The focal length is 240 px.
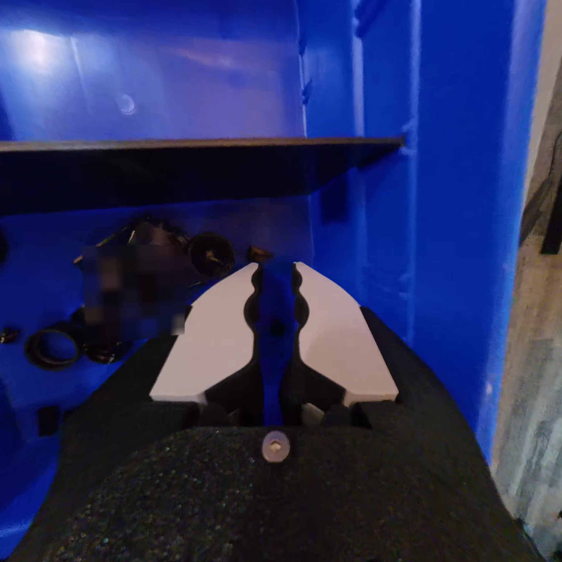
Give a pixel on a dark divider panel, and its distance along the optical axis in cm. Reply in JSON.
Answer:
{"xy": [180, 170], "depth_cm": 7.8}

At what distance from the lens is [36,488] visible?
11.4 cm

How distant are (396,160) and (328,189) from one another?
46 mm

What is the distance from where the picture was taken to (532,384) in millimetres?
1253

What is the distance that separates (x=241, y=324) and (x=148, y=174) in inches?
2.34

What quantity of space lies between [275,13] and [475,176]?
0.139 metres

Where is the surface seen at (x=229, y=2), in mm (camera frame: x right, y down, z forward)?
(-26, -138, 118)

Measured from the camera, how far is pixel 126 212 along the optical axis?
12.7cm

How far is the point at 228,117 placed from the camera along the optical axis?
12.8 cm

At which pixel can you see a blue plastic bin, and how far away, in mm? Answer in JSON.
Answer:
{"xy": [380, 182], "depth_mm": 86}

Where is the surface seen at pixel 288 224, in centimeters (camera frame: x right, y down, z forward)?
(0.4, -3.5, 14.5)

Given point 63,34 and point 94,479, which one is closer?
point 94,479

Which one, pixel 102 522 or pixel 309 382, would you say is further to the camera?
pixel 309 382

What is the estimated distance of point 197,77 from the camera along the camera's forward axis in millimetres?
122

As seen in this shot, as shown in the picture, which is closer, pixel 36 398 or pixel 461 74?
pixel 461 74

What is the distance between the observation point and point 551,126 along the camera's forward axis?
3.224 feet

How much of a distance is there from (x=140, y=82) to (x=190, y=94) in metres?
0.023

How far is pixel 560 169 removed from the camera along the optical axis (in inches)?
40.64

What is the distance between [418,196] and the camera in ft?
0.242
